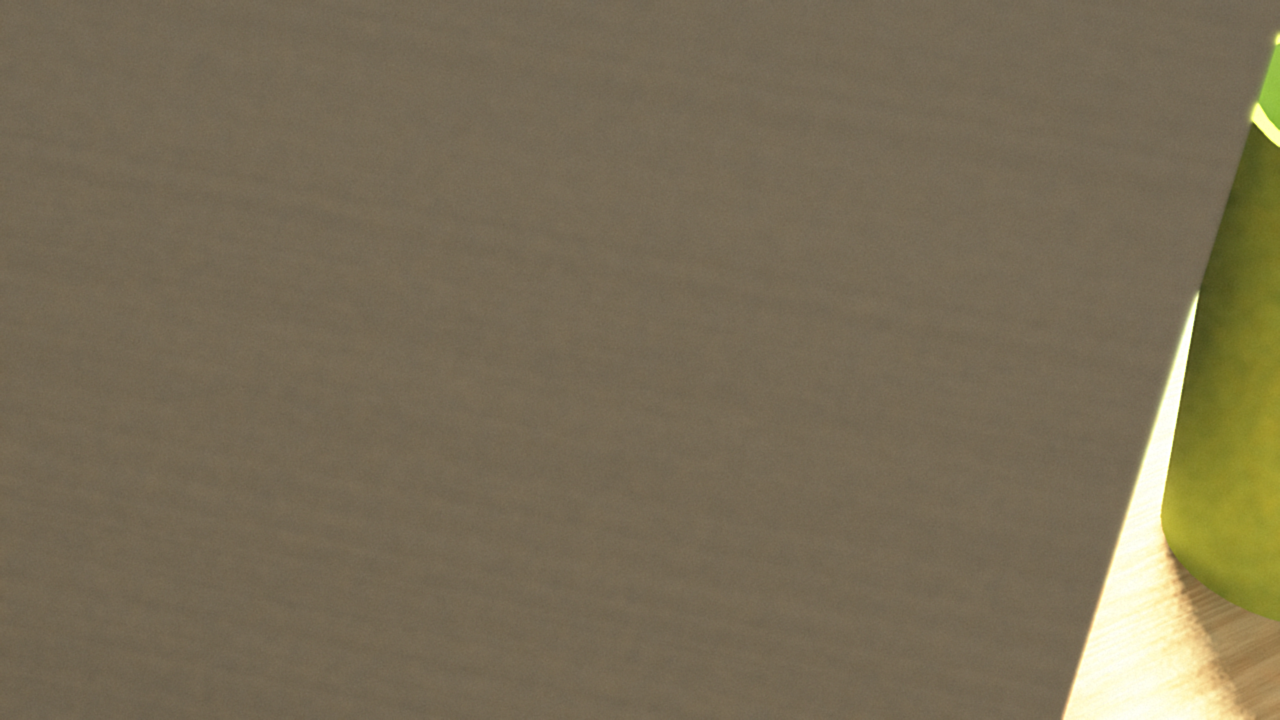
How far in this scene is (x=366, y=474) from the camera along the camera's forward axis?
0.738 ft

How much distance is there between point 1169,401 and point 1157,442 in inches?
0.66

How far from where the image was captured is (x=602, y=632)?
0.762ft

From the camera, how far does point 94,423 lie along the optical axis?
0.229m

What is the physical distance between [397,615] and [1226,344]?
0.207 m

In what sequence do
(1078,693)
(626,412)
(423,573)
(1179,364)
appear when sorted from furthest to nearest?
(1179,364) > (1078,693) > (423,573) > (626,412)

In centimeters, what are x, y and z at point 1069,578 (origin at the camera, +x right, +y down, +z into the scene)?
(4.6, 2.4, 21.3)

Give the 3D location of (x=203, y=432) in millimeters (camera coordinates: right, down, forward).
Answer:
(-50, 8, 226)

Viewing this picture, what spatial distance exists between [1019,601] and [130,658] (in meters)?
0.113

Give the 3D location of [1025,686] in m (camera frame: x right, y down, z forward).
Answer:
(0.044, 0.037, 0.224)

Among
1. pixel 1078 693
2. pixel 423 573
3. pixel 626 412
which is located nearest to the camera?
pixel 626 412

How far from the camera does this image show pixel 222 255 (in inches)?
8.28

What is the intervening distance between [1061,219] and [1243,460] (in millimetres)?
221

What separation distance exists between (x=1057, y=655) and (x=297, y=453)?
88 mm

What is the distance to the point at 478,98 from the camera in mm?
193

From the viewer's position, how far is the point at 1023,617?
0.218 metres

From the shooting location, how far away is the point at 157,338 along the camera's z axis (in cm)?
21.9

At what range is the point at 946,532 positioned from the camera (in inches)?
8.38

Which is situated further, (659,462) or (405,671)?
(405,671)

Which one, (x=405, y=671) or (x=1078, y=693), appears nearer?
(x=405, y=671)

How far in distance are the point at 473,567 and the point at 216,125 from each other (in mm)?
61

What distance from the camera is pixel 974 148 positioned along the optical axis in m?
0.185

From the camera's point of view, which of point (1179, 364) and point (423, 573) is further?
point (1179, 364)
